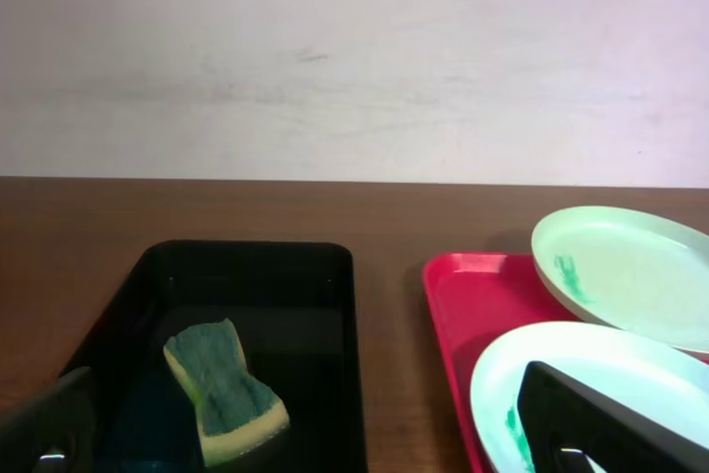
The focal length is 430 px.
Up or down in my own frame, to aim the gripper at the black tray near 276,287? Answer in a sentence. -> In the gripper's frame, the vertical direction toward the black tray near 276,287 is down.
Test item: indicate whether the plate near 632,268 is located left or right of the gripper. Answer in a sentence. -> From the hand's current position, the plate near 632,268 is to the right.
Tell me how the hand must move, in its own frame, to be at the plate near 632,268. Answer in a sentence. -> The fingertips will meet the plate near 632,268 after a gripper-frame move of 303 mm to the right, 131 mm down and 278 mm forward.
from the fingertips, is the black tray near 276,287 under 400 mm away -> yep
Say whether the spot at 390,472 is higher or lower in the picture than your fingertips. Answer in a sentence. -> In the picture, the spot at 390,472 appears lower than the fingertips.
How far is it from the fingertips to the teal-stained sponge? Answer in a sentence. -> The straight-line distance between the gripper tips and the teal-stained sponge is 177 mm.
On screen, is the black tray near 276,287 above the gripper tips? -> Yep.
